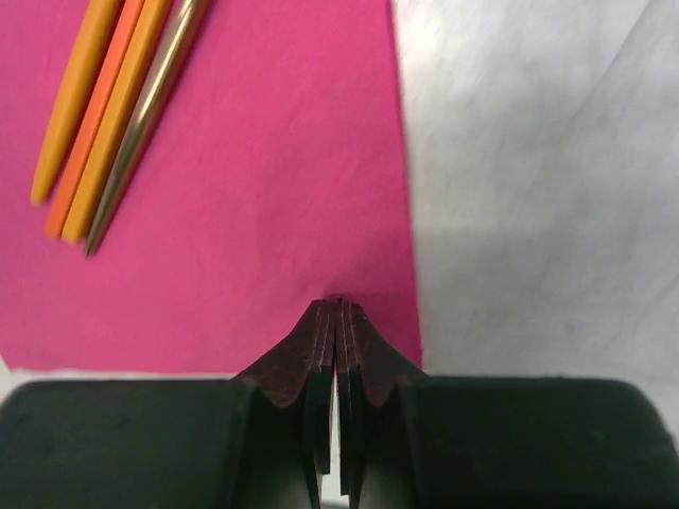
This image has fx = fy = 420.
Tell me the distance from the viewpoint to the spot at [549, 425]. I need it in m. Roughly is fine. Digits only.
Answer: 0.03
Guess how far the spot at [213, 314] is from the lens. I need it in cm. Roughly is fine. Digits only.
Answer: 17
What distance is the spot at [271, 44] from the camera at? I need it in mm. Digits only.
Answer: 128
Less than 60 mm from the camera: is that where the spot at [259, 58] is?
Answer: no
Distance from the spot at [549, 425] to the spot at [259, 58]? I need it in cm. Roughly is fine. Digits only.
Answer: 13
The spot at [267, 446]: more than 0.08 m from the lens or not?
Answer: no
